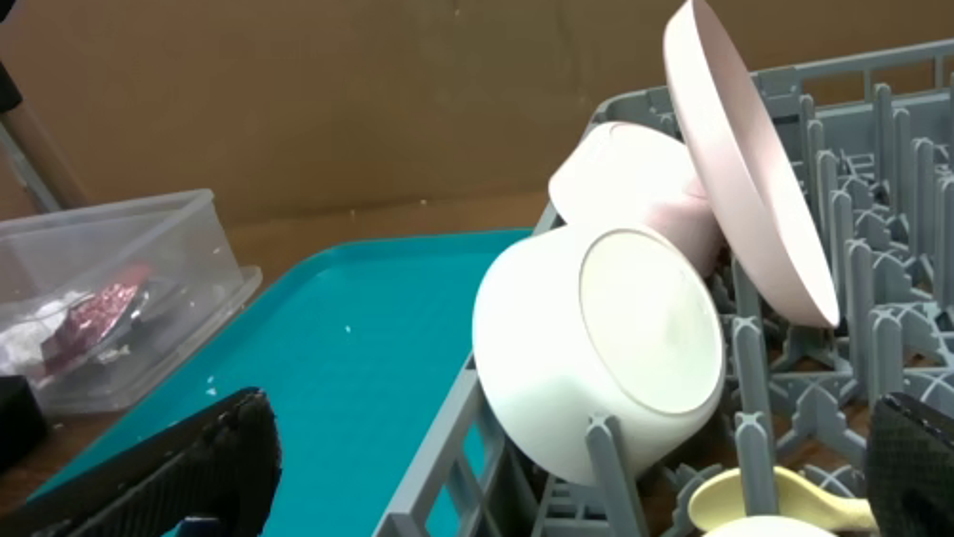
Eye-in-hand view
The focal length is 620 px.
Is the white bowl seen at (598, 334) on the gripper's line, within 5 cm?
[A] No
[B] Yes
[A] No

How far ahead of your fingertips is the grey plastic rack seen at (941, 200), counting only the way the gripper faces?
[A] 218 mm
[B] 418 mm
[A] 218 mm

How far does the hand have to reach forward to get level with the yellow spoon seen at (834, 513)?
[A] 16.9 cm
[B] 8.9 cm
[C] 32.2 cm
[B] 8.9 cm

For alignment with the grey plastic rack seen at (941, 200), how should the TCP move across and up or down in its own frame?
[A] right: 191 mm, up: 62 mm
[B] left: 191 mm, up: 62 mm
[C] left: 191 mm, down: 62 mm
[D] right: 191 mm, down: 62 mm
[D] right: 191 mm, down: 62 mm

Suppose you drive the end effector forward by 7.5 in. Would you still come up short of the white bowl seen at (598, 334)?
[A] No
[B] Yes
[A] No

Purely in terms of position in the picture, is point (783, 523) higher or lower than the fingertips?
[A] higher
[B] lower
[B] lower

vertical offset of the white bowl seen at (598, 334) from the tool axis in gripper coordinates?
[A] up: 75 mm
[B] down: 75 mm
[B] down: 75 mm

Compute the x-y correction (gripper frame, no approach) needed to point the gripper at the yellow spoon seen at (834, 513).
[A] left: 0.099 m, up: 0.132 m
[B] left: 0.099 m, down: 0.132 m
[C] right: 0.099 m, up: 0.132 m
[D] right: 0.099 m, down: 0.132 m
[D] right: 0.099 m, down: 0.132 m

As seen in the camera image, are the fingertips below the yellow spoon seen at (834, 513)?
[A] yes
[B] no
[B] no

